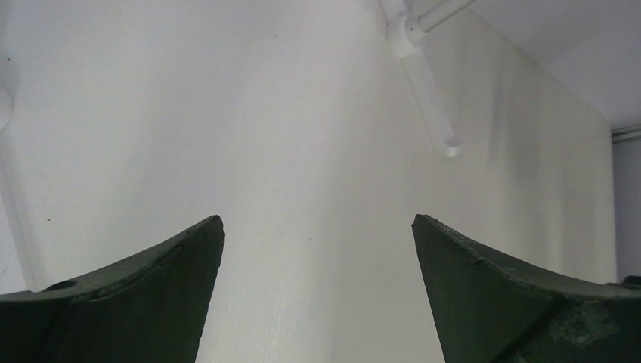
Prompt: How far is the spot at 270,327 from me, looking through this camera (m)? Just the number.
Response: 0.331

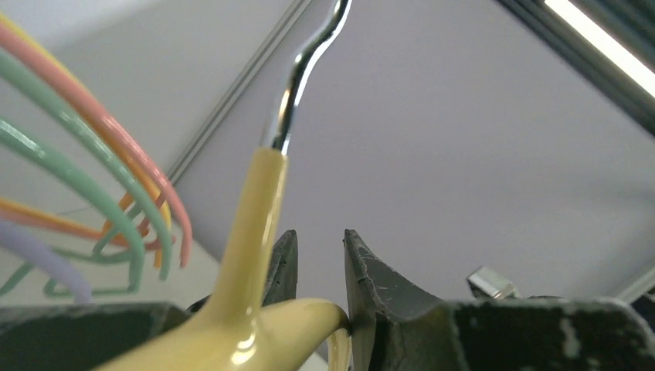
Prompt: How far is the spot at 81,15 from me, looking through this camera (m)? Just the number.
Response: 0.419

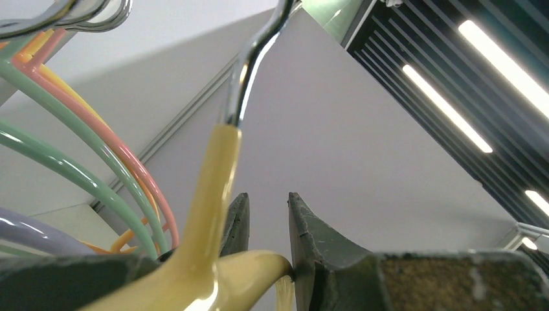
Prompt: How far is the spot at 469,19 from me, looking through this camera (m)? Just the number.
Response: 1.778

